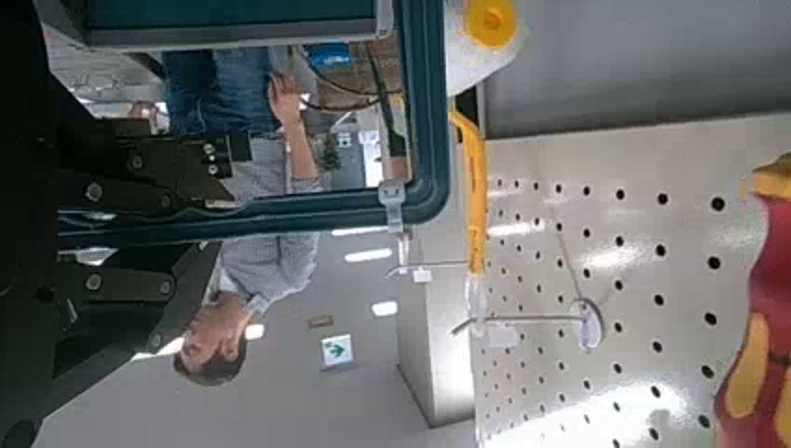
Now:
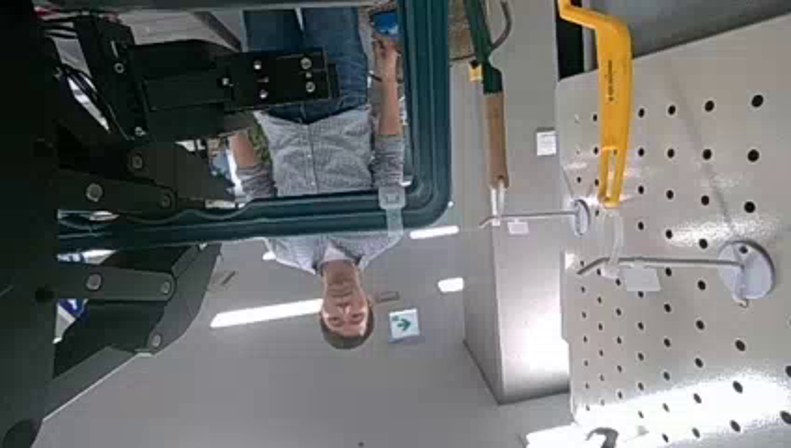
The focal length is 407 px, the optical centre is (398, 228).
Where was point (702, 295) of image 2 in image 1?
[561, 342]
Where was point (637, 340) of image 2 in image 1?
[521, 376]
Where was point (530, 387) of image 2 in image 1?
[457, 411]
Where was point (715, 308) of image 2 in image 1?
[570, 353]
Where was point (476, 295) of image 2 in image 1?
[408, 322]
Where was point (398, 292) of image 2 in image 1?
[331, 317]
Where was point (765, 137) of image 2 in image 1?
[593, 220]
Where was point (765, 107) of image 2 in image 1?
[592, 196]
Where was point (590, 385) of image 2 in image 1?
[490, 415]
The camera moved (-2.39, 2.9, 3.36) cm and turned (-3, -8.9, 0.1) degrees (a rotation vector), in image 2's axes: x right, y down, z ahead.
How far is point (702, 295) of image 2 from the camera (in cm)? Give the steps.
Same point in image 1: (561, 342)
Lens distortion: small
Corrected for the turn = (561, 342) rotated by (3, 8.9, -0.1) degrees = (637, 327)
Shift in x = 637 - 702 = -65 px
Pixels from centre = 637 - 398 = 239 px
Depth = (focal length * move right - pixels from centre * move ahead) / shift = (407 * (-2.39) - 239 * 3.36) / (-65) = (-972.73 - 803.04) / (-65) = -1775.77 / (-65) = 27.3 cm
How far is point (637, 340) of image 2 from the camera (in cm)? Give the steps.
Same point in image 1: (521, 376)
Lens distortion: small
Corrected for the turn = (521, 376) rotated by (3, 8.9, -0.1) degrees = (591, 360)
Shift in x = 591 - 637 = -46 px
Pixels from centre = 591 - 398 = 193 px
Depth = (focal length * move right - pixels from centre * move ahead) / shift = (407 * (-2.39) - 193 * 3.36) / (-46) = (-972.73 - 648.48) / (-46) = -1621.21 / (-46) = 35.2 cm
